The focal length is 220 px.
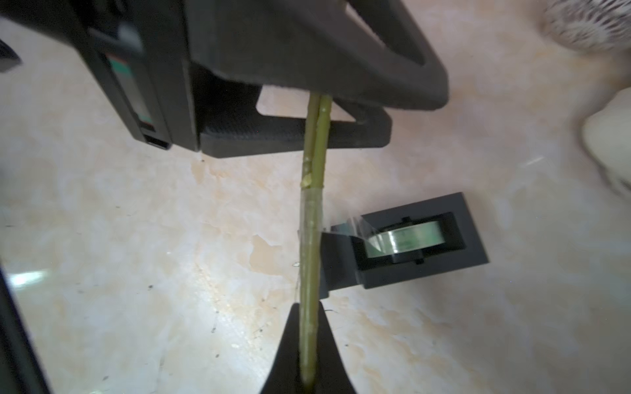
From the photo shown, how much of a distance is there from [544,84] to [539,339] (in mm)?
214

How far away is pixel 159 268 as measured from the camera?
0.709 ft

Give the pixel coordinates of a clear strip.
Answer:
(342, 226)

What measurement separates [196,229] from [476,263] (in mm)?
231

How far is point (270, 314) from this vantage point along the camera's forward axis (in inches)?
7.64

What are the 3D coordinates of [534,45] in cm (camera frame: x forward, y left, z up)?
(22.5, -23.3, 13.7)

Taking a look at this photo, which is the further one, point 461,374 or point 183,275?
point 183,275

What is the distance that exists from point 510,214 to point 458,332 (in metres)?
0.10

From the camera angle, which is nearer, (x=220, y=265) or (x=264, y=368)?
(x=264, y=368)

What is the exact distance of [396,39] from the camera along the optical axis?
0.244ft

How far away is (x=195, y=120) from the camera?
6.2 centimetres

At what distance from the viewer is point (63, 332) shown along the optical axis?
21.3 centimetres

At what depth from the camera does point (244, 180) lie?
0.23m

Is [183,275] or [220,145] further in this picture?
[183,275]

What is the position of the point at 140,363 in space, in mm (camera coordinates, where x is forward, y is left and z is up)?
(198, 149, -146)

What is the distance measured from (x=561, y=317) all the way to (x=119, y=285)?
0.38 metres

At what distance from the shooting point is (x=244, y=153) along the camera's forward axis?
0.08 metres

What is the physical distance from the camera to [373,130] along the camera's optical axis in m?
0.10
